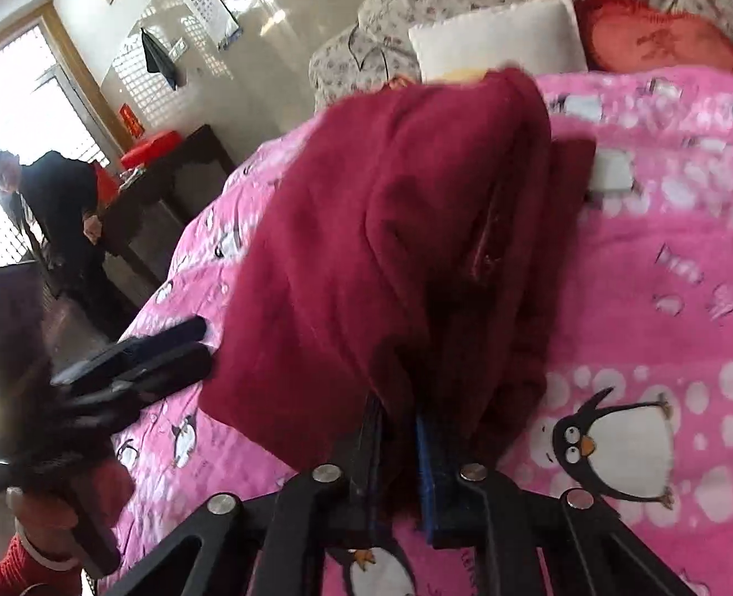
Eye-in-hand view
Question: How far does the red garment located at x=390, y=237 lie from the point of view of this shot?
Answer: The red garment located at x=390, y=237 appears at a camera distance of 4.8 inches.

Question: What's the camera's distance to the surface at x=263, y=342?
Answer: From where the picture was taken, the surface at x=263, y=342 is about 5.7 inches away.

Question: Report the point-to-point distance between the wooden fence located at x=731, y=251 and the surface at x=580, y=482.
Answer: The camera can't see the wooden fence from here.

